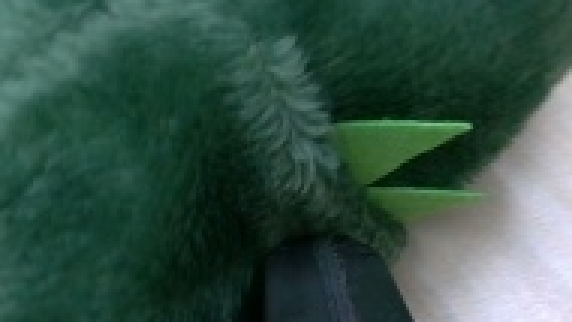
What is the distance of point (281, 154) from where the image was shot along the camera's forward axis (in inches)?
3.44

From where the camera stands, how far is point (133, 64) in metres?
0.081

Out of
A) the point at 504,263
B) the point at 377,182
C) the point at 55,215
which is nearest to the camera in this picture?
the point at 55,215

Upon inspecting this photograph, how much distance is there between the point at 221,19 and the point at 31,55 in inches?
0.93

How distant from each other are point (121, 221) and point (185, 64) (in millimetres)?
21

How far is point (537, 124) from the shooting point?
144mm

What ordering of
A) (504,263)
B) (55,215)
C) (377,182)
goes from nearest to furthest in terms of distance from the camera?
(55,215) → (377,182) → (504,263)

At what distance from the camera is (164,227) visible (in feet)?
0.272

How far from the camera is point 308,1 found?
95 millimetres

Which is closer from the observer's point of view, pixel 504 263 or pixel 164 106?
pixel 164 106

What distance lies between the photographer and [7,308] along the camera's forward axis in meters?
0.078

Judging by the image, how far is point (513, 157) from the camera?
0.459ft

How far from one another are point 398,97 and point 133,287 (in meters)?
0.045

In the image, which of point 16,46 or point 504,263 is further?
point 504,263

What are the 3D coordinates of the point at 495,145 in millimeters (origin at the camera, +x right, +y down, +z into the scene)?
(38, -2, 123)

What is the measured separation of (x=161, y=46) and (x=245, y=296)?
36 millimetres

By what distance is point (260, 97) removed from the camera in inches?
3.33

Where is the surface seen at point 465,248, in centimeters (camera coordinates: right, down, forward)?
(3.5, 1.8, 13.1)

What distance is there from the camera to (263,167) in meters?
0.087

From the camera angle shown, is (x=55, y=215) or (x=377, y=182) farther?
(x=377, y=182)

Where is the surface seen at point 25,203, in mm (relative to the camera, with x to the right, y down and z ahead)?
(-32, 5, 78)

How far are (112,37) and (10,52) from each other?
0.044 ft

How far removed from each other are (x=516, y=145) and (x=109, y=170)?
0.305ft
